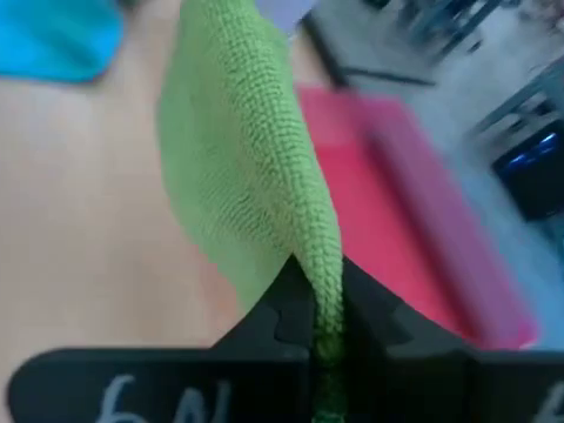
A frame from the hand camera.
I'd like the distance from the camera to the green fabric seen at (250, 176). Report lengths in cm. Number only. 11.8
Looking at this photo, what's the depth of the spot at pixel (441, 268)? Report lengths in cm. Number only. 37.0
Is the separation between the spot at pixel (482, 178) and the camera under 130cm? No.
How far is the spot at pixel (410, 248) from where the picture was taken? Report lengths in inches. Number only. 15.5
